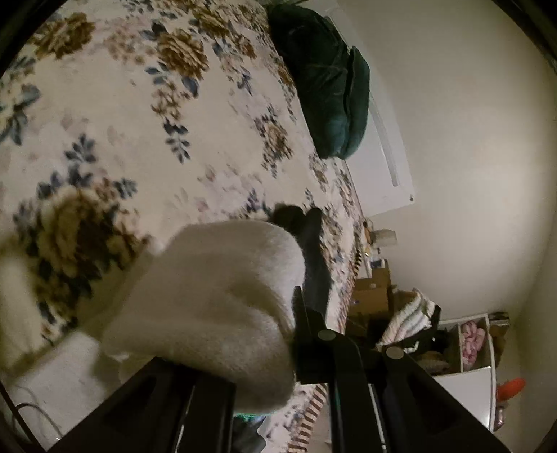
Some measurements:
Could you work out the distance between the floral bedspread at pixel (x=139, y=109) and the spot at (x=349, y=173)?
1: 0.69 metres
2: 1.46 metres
2
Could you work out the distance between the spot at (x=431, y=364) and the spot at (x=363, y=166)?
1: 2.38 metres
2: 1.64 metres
1
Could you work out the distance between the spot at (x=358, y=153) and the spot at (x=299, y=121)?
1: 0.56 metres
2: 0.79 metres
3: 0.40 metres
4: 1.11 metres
2
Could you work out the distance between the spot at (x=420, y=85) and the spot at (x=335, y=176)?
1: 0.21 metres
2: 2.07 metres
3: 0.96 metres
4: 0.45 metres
3
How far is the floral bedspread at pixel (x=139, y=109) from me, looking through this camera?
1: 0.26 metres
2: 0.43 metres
1
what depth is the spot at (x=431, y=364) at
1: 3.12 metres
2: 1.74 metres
2
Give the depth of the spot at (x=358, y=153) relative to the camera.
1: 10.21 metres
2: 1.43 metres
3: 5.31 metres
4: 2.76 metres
2
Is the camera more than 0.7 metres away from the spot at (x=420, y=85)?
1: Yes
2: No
1
